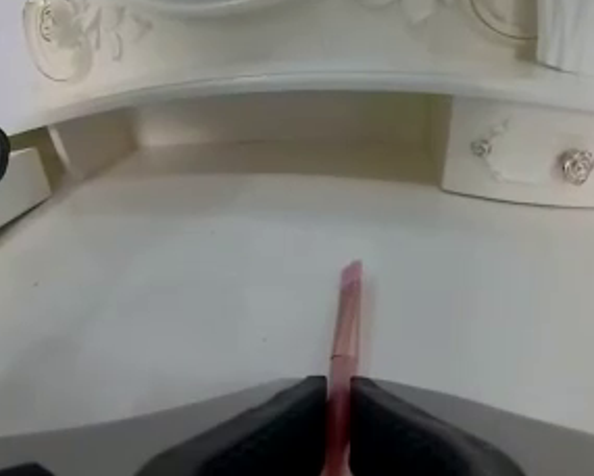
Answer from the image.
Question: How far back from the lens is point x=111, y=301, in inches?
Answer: About 7.1in.

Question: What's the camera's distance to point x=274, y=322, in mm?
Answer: About 155mm.

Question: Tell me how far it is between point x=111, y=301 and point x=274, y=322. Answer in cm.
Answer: About 10.5cm.

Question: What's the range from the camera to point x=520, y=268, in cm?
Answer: About 15.2cm.

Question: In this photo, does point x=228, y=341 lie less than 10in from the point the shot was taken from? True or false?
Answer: True.

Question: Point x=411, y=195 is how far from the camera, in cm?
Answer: About 22.6cm.

